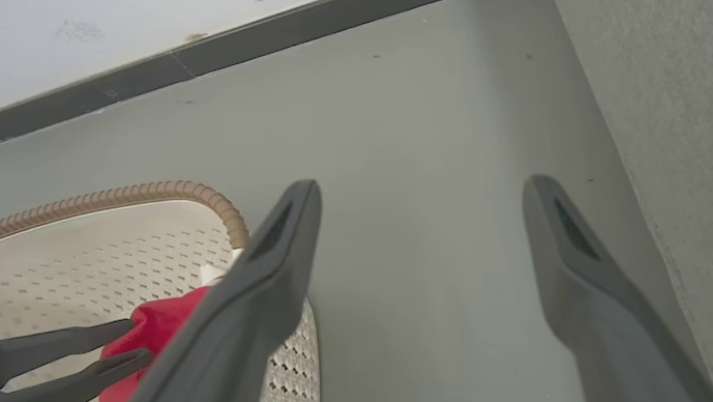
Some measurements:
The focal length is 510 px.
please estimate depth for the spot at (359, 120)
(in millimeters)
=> 483 millimeters
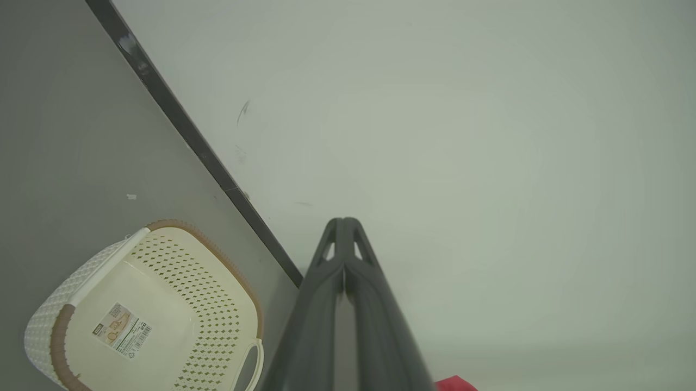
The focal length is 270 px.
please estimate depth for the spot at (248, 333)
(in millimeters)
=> 461 millimeters
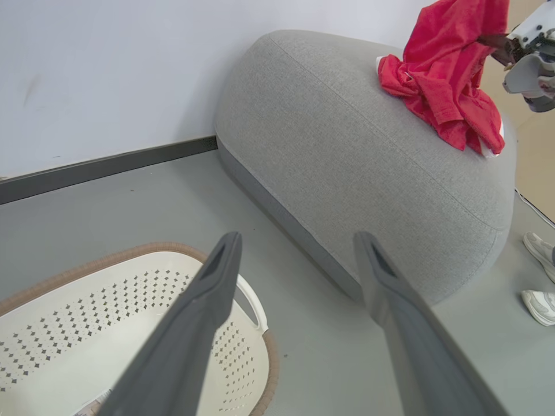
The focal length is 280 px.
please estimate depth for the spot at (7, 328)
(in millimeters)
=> 265 millimeters
